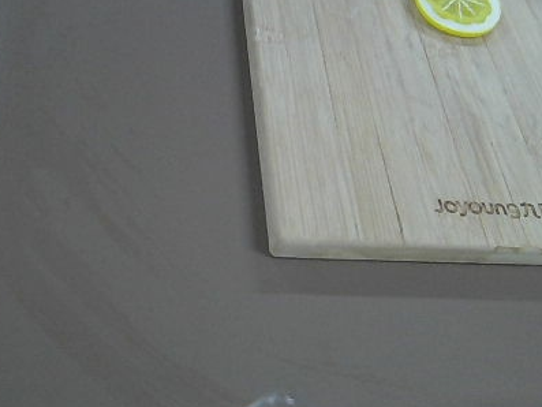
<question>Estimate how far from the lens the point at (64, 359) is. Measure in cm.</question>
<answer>26.2 centimetres.</answer>
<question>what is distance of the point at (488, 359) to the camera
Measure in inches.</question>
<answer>12.1 inches.</answer>
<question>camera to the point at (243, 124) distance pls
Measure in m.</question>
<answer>0.359 metres.</answer>
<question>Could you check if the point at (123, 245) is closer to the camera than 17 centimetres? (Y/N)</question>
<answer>N.</answer>
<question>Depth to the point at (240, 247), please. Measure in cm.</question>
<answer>31.3 centimetres.</answer>
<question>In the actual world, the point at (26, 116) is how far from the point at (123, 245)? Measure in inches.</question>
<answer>3.7 inches.</answer>
